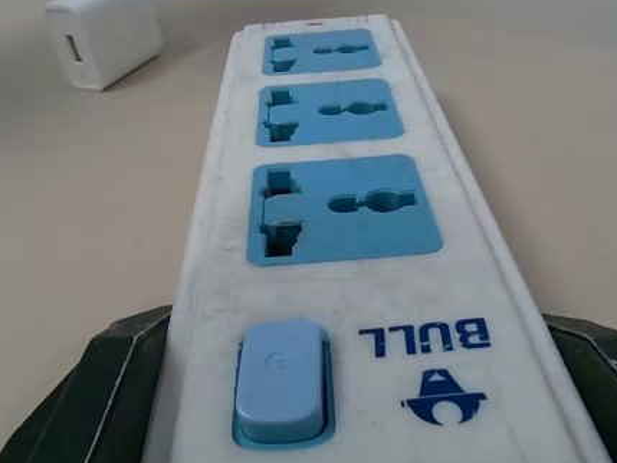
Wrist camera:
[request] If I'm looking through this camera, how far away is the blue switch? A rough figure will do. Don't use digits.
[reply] seven centimetres
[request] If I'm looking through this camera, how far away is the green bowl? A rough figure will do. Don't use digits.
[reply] not in frame
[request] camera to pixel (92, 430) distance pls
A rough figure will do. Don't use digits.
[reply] six centimetres
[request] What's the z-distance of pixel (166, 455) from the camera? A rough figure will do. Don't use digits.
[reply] six centimetres
